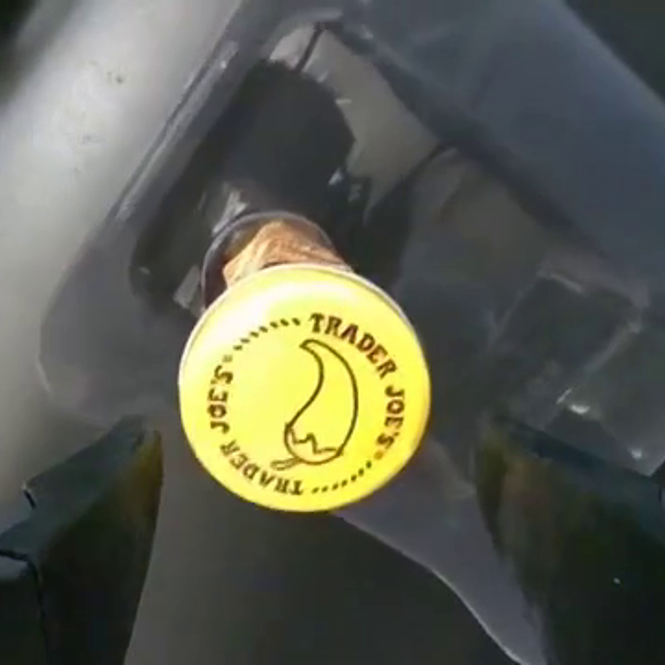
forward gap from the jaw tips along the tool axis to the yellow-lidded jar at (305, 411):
0.6 cm.
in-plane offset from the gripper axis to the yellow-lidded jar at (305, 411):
0.1 cm left; 0.3 cm up.
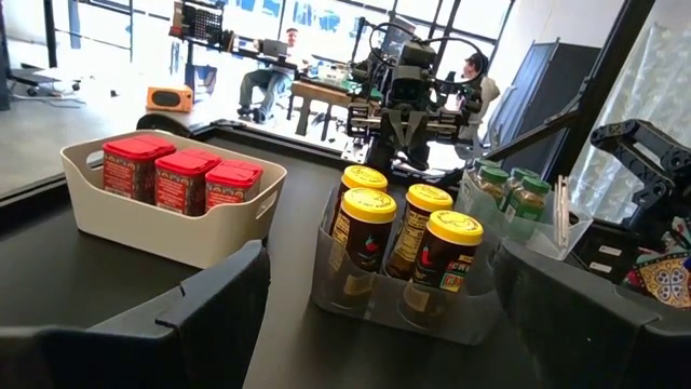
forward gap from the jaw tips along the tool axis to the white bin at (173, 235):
22.5 cm.
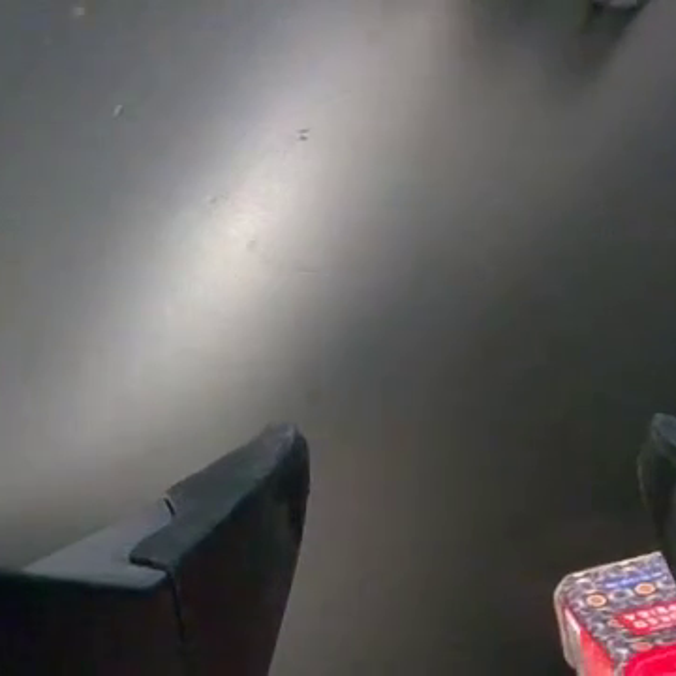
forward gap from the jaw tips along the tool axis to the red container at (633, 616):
8.7 cm.
